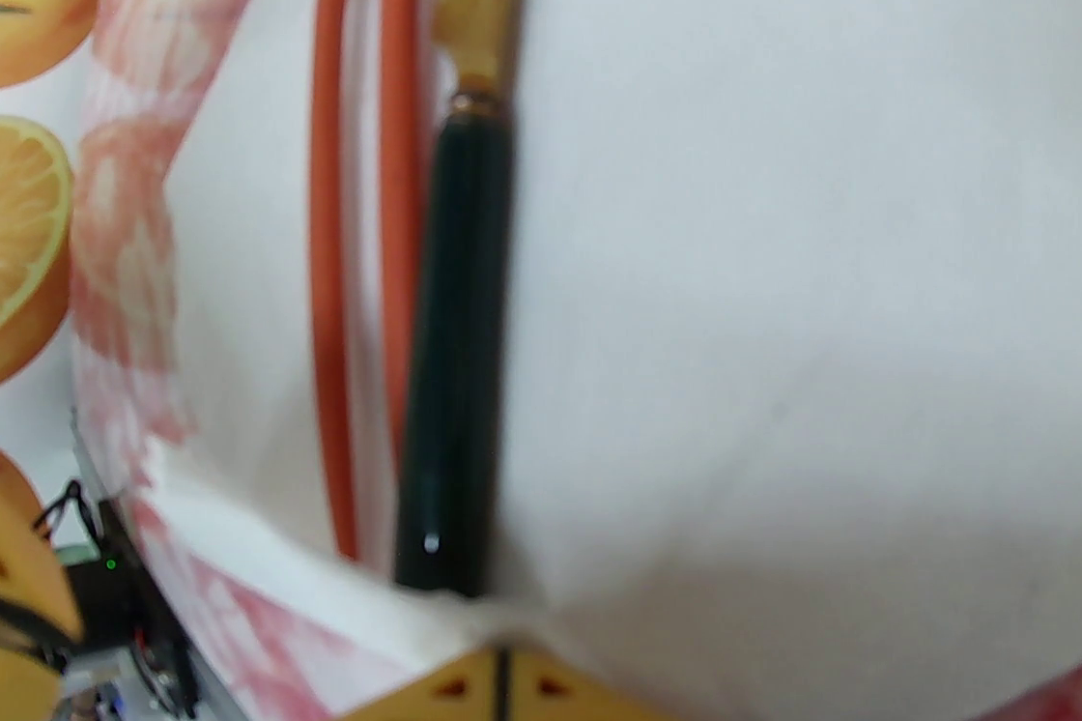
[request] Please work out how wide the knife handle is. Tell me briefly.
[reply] The knife handle: about 1.2 cm.
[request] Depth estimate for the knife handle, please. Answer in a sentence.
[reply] It's roughly 8.7 cm from the lens.
